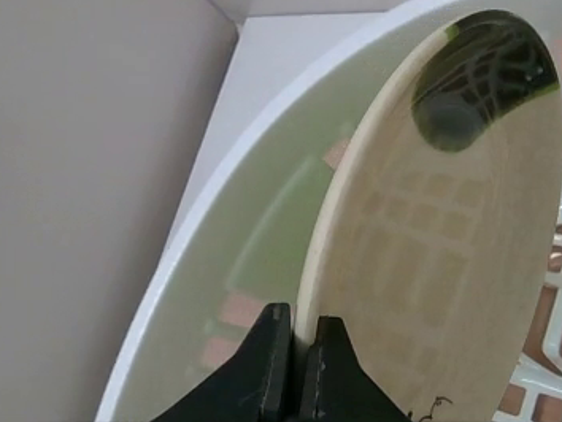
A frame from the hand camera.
[request] Depth reading at pixel (x=507, y=319)? I need it in mm.
[reply] 217
[request] Find the depth of pixel (x=456, y=42). I need it in mm.
[reply] 149
[request] Estimate the distance between the camera and pixel (x=110, y=310). I need it in mm.
[reply] 503
[request] Quick one: pixel (x=359, y=257) or pixel (x=372, y=419), which is farther out from the camera?
[reply] pixel (x=359, y=257)
[request] Say the depth of pixel (x=257, y=32). I need it in mm.
[reply] 536
